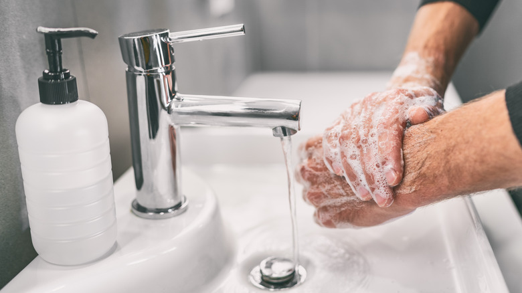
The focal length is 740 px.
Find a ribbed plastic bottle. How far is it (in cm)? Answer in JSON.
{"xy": [66, 165], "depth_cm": 55.8}
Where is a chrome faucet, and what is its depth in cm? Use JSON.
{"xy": [178, 112], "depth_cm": 63.9}
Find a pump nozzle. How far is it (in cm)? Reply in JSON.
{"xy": [56, 73], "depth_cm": 56.0}
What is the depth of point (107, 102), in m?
0.735
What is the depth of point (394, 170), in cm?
62.5
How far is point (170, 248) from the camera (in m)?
0.625
